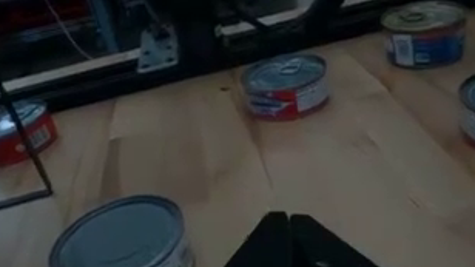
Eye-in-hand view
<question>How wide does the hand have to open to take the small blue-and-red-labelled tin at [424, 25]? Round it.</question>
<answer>The small blue-and-red-labelled tin at [424, 25]: about 0.07 meters.</answer>
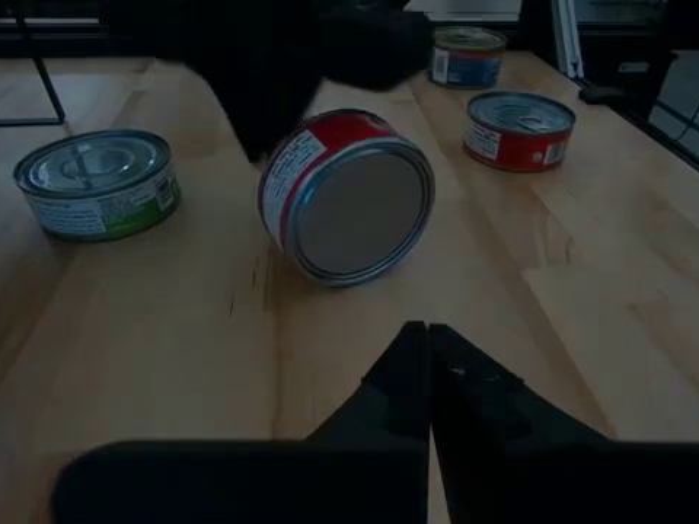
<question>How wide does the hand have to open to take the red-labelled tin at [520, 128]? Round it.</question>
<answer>The red-labelled tin at [520, 128]: about 0.07 meters.</answer>
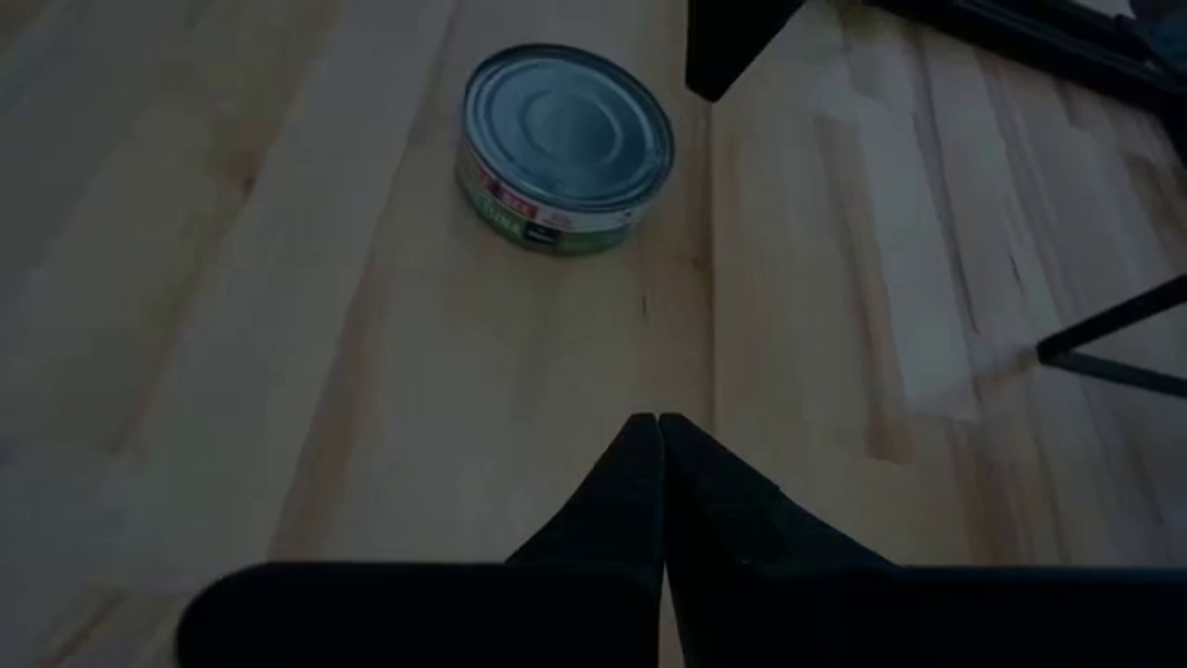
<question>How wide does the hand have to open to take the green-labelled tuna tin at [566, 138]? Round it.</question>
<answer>The green-labelled tuna tin at [566, 138]: about 0.08 meters.</answer>
